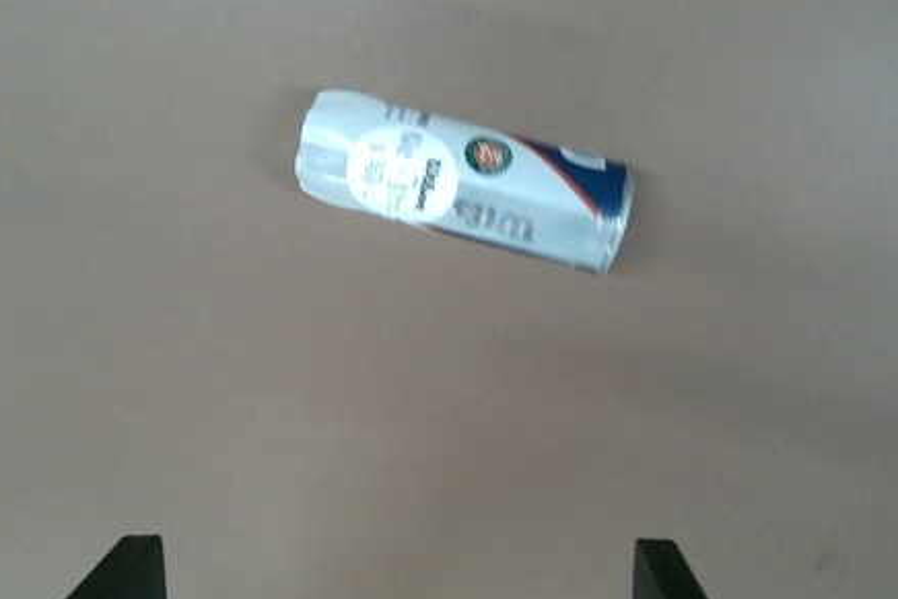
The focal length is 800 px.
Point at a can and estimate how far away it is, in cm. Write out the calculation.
Pixel: (382, 159)
Opposite edges: (301, 138), (627, 220)
Size in the image = √((627 - 301)² + (220 - 138)²) = 336 px
Real size ≈ 19.9 cm
Distance from the camera = focal length · real size / size in the image = 800 · 19.9 / 336 = 47.4 cm
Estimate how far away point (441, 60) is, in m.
0.544
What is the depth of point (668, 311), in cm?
57.9
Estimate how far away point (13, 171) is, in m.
0.578
